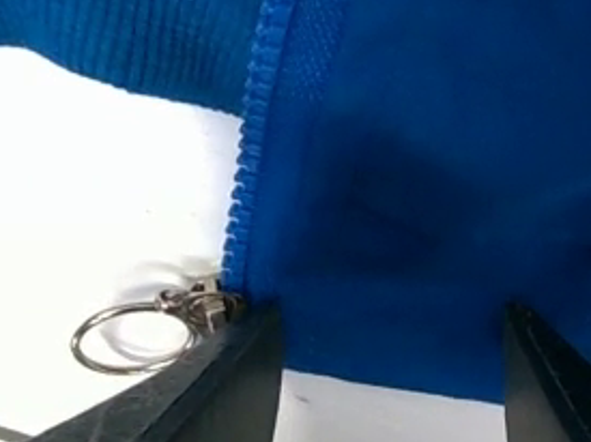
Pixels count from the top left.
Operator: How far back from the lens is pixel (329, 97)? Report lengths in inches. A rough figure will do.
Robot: 5 inches
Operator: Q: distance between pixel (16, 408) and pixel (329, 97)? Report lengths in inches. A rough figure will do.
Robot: 4 inches
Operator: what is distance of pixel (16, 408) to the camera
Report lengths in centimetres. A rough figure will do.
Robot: 18 centimetres
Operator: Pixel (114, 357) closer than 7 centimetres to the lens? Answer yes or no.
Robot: No
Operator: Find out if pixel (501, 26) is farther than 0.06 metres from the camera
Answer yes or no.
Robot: Yes
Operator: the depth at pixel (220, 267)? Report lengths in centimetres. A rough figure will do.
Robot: 15 centimetres
